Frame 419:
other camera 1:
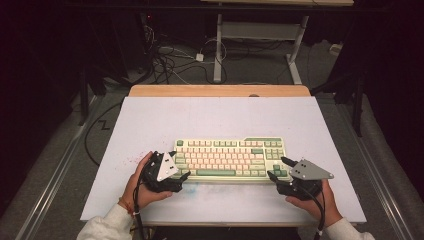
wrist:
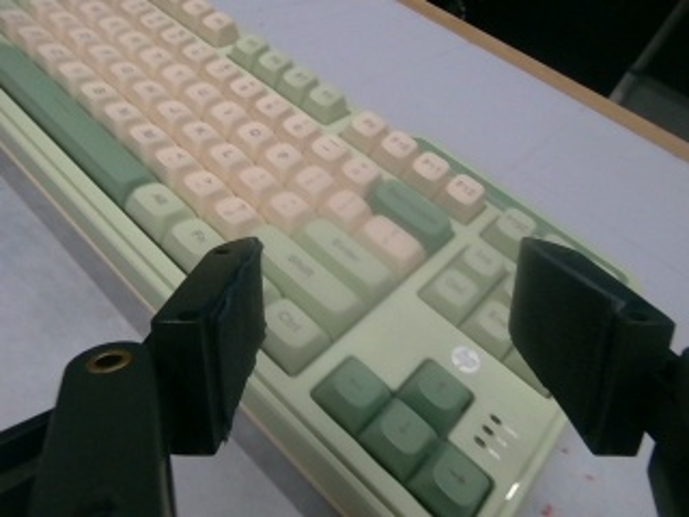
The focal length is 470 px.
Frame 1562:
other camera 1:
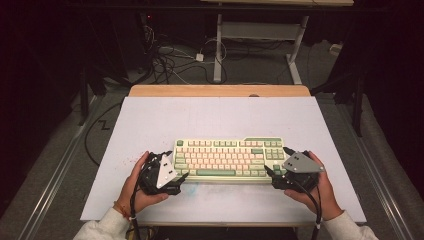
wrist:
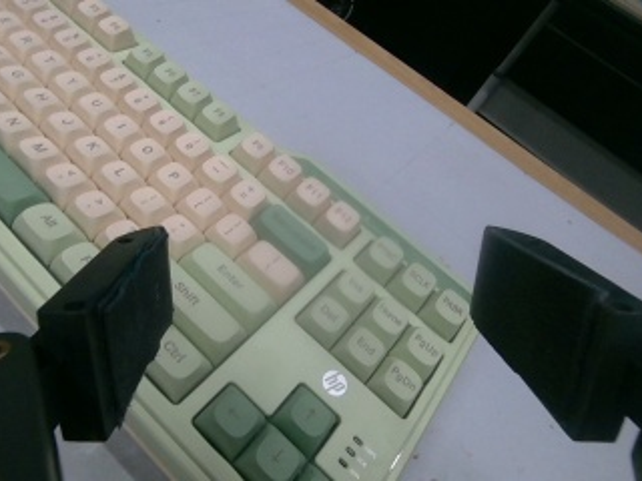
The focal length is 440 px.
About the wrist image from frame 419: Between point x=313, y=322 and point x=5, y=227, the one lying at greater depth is point x=5, y=227.
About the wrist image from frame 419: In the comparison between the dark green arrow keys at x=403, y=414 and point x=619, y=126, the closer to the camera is the dark green arrow keys at x=403, y=414.
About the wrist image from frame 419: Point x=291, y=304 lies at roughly 0.156m from the camera.
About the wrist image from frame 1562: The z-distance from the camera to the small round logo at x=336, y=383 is 0.169m.
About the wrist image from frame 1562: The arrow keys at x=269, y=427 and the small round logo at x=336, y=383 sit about 0.033m from each other.
